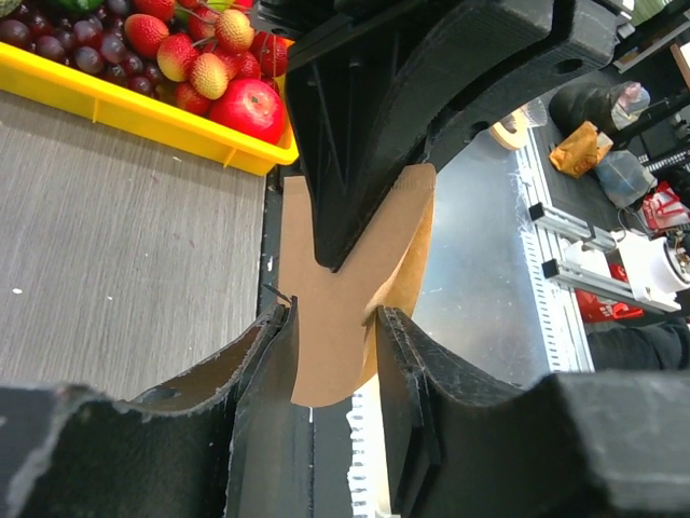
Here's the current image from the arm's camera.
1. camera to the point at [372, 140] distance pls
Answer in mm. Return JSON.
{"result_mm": 131}
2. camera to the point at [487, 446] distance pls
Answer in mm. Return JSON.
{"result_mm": 49}
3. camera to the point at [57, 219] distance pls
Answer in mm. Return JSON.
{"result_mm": 347}
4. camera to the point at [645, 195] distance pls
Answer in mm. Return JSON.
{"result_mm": 3315}
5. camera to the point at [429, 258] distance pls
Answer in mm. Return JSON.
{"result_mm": 576}
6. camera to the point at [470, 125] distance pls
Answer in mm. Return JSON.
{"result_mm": 135}
